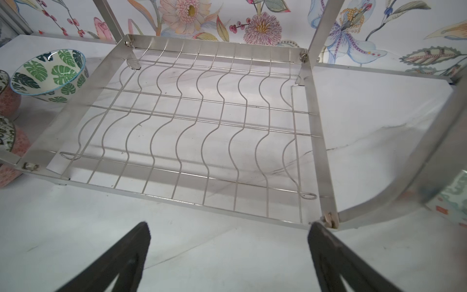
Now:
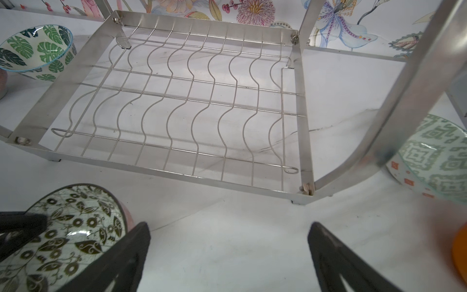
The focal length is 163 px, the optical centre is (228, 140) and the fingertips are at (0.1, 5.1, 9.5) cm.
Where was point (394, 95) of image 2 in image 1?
[439, 129]
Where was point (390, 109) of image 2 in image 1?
[436, 144]
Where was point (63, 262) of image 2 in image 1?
out of view
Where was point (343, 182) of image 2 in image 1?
[375, 216]
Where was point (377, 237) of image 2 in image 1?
[409, 273]
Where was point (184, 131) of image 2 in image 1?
[194, 152]
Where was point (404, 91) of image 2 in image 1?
[452, 125]
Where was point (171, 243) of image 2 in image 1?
[179, 278]
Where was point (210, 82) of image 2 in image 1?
[220, 102]
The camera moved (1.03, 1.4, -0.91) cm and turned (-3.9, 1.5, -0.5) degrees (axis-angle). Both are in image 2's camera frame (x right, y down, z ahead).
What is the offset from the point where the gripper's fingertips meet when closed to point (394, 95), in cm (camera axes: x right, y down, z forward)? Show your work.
Match in image 1: (439, 129)
Lens distortion: small
Corrected for the turn = (439, 129) rotated by (3.9, -1.5, 0.5) degrees = (429, 120)
Shift in x = 429 - 394 = 35 px
Pixels from centre = 429 - 228 = 201 px
Depth = (focal length × move right - pixels from centre × move ahead) / shift = (163 × 1.03 - 201 × (-0.91)) / 35 = (167.89 - (-182.91)) / 35 = 350.8 / 35 = 10.0 cm
Right of the camera ≈ 10.2 cm
Down from the camera ≈ -2.5 cm
Offset = (right, down, depth) - fingertips = (10.2, -2.5, 10.0) - (0.1, 5.1, 9.5) = (10.1, -7.6, 0.5) cm
Between the fingers? no
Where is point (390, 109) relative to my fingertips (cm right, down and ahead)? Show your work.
Match in image 1: (436, 144)
Lens distortion: small
Corrected for the turn = (436, 144) rotated by (3.9, -1.5, 0.5) degrees = (425, 135)
Shift in x = 425 - 390 = 35 px
Pixels from centre = 425 - 228 = 197 px
Depth = (focal length × move right - pixels from centre × move ahead) / shift = (163 × 1.03 - 197 × (-0.91)) / 35 = (167.89 - (-179.27)) / 35 = 347.16 / 35 = 9.9 cm
Right of the camera ≈ 9.9 cm
Down from the camera ≈ -1.7 cm
Offset = (right, down, depth) - fingertips = (9.9, -1.7, 9.9) - (0.1, 5.1, 9.5) = (9.8, -6.8, 0.4) cm
Between the fingers? no
